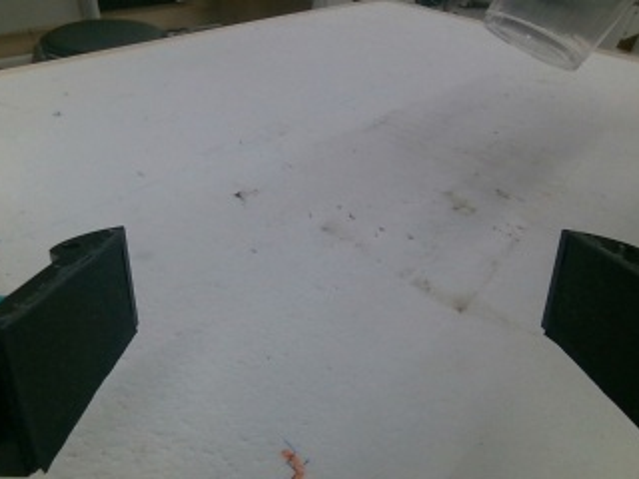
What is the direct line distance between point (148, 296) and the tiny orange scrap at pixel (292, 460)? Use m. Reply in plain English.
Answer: That's roughly 0.083 m.
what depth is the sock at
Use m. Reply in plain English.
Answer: I can't tell, because I don't see any sock.
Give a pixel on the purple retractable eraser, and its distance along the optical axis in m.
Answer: I don't see any purple retractable eraser in this image.
